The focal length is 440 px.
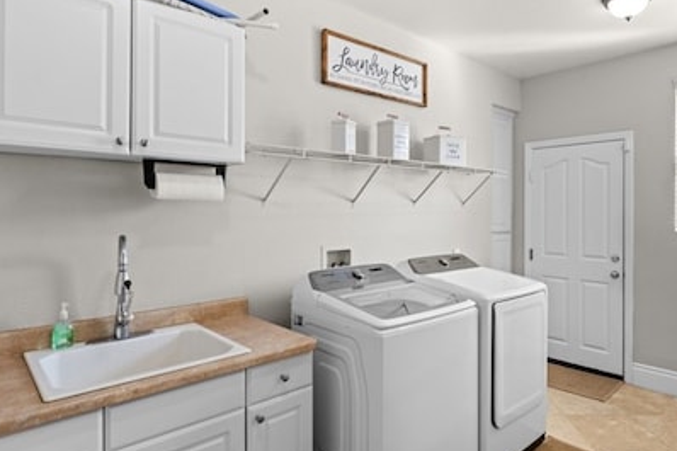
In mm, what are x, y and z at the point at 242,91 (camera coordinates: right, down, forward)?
(-391, -566, 1896)

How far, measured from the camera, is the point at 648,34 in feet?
9.18

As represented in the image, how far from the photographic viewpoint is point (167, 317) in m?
2.00

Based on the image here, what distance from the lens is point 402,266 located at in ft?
8.66

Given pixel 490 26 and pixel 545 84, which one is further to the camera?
pixel 545 84

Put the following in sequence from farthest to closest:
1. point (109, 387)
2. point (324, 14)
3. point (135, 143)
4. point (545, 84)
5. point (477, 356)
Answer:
point (545, 84) → point (324, 14) → point (477, 356) → point (135, 143) → point (109, 387)

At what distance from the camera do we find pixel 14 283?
173 cm

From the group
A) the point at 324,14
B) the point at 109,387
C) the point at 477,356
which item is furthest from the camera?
the point at 324,14

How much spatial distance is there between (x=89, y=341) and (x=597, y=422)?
2.87 metres

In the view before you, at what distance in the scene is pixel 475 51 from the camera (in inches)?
129

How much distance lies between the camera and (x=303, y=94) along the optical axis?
2.43m

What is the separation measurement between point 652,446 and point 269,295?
2328 mm

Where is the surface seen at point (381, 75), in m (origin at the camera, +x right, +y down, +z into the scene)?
(0.29, -0.95, 2.77)

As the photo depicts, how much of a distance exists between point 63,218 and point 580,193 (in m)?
3.49

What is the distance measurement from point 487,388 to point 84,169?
202 cm

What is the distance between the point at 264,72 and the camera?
7.50 ft

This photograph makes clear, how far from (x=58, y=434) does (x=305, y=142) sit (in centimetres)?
165

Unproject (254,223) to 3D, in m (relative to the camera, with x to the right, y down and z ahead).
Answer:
(-0.41, -0.01, 2.29)

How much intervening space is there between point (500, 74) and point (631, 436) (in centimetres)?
285

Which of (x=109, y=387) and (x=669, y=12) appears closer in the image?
(x=109, y=387)

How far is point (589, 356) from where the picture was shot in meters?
3.49

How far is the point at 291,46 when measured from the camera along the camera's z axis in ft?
7.80

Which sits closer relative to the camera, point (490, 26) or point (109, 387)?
point (109, 387)
